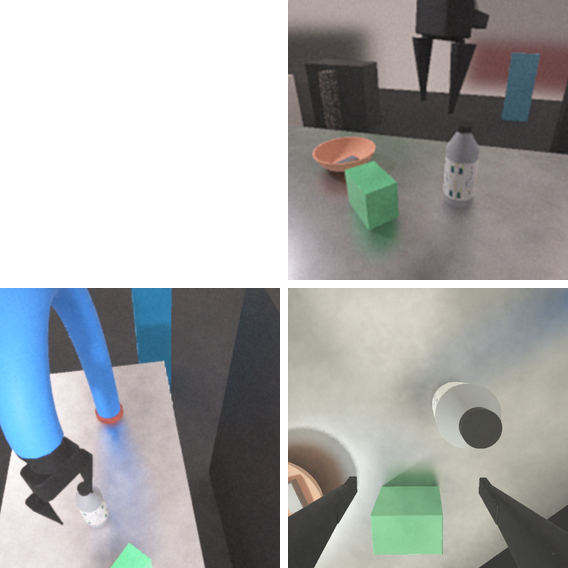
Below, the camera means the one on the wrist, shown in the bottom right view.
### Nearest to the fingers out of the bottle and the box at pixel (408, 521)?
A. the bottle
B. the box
A. the bottle

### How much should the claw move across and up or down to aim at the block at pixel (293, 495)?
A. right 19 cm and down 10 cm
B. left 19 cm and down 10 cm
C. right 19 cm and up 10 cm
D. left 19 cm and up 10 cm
B. left 19 cm and down 10 cm

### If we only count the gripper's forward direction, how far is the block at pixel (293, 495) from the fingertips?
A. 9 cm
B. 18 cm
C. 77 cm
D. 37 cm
B. 18 cm

